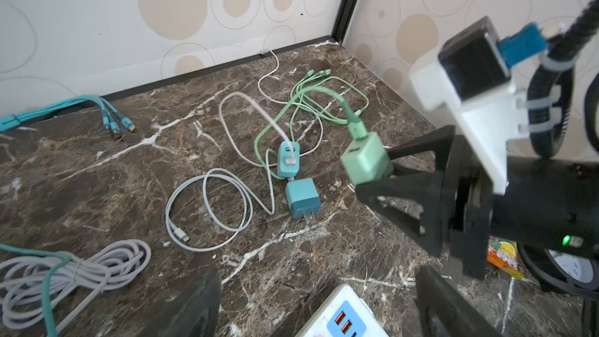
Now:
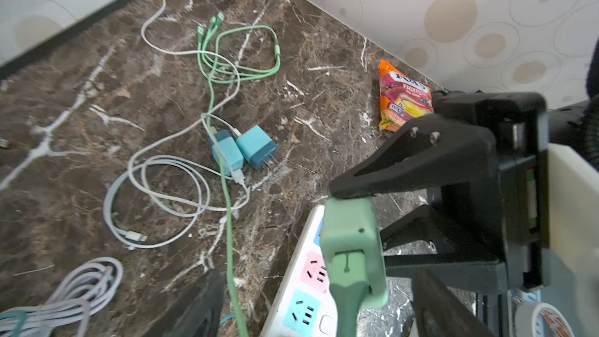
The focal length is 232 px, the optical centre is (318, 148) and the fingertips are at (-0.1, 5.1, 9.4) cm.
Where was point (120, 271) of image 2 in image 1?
[146, 260]
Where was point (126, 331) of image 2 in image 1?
[121, 324]
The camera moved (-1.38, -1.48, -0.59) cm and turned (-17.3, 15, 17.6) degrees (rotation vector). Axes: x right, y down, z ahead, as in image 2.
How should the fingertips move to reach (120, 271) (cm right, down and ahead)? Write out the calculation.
In image 1: (146, 260)
Lens distortion: small, but non-square pixels can throw off triangulation
Estimated depth: about 23.4 cm
Right of the camera: about -20.0 cm
Down from the camera: about 11.6 cm
Offset = (right, down, depth) - fingertips = (-20.0, 11.6, 23.4) - (-0.1, 5.1, 9.4) = (-19.9, 6.5, 14.0) cm
If I closed now, would that point be between the fingertips? no
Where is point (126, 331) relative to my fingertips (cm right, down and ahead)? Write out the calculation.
In image 1: (121, 324)
Lens distortion: small, but non-square pixels can throw off triangulation
Estimated depth: about 22.8 cm
Right of the camera: about -19.0 cm
Down from the camera: about 16.8 cm
Offset = (right, down, depth) - fingertips = (-19.0, 16.8, 22.8) - (-0.1, 5.1, 9.4) = (-18.9, 11.7, 13.4) cm
If I closed now, would that point be between the fingertips? no
